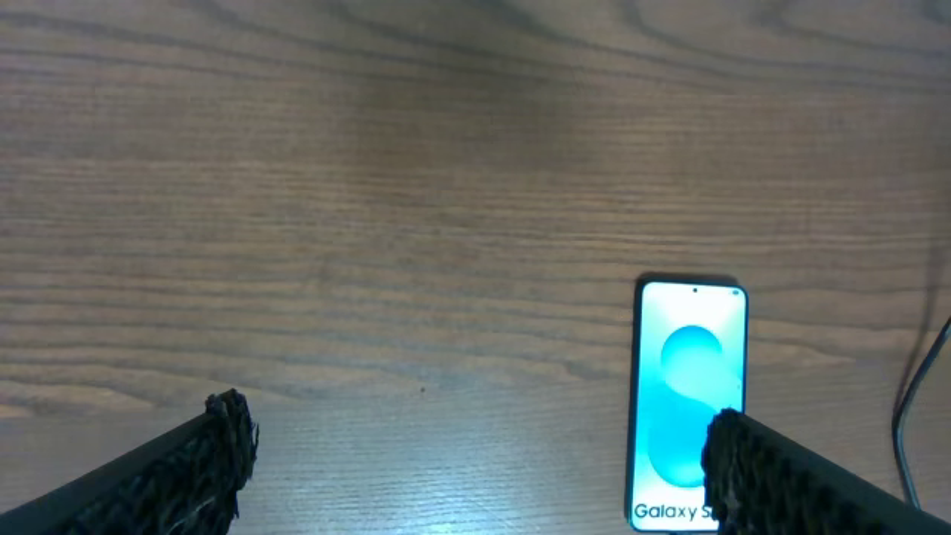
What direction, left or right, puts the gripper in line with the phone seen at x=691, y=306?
right
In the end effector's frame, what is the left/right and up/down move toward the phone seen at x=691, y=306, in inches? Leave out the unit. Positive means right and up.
[5.4, -3.4]
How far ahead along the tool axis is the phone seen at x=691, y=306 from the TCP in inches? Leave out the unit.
7.7
